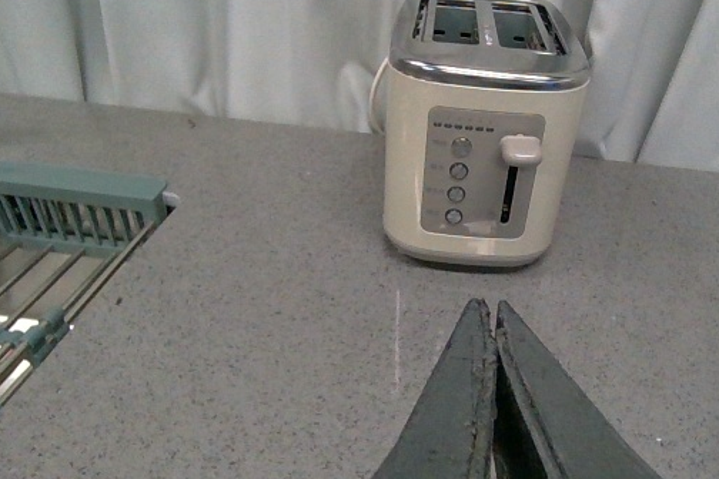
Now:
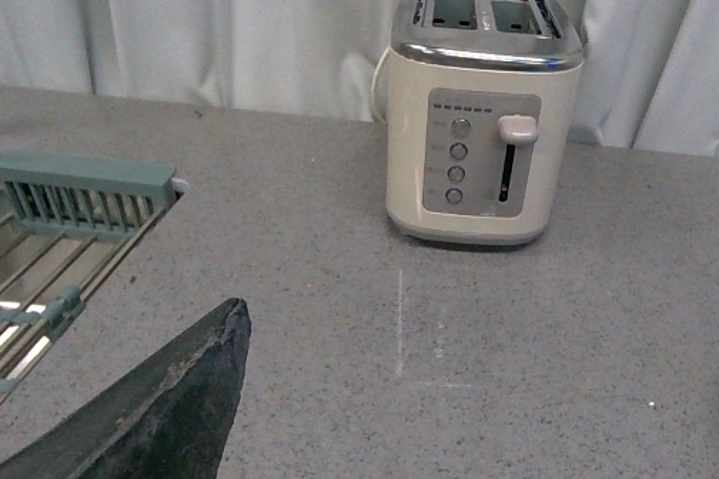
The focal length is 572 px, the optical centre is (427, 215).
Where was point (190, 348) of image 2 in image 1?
on the gripper
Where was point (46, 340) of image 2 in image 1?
[27, 363]
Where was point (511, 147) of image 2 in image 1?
[513, 168]
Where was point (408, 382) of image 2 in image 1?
[404, 415]
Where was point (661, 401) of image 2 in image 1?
[668, 437]
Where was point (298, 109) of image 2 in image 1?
[295, 119]
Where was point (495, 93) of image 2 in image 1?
[498, 112]
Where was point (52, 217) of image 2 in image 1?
[39, 230]
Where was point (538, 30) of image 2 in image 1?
[542, 44]
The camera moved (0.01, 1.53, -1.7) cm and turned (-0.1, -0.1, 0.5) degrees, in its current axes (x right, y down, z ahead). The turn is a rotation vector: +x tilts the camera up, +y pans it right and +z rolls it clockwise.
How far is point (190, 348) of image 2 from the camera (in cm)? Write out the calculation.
Same point in image 1: it moves with the camera, so can't triangulate
Estimated depth ≈ 8.1 cm
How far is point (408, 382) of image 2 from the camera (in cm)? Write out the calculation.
Same point in image 1: (404, 415)
Lens distortion: small
Corrected for the turn = (404, 415) rotated by (0.1, 0.1, -0.5) degrees = (407, 414)
Parallax in y = 414 − 382 = 32 px
Pixels from centre = 414 − 215 = 199 px
Depth = (focal length × move down − pixels from centre × move ahead) / parallax = (572 × 1.53 − 199 × (-1.7)) / 32 = (875.16 − (-338.3)) / 32 = 1213.46 / 32 = 37.9 cm
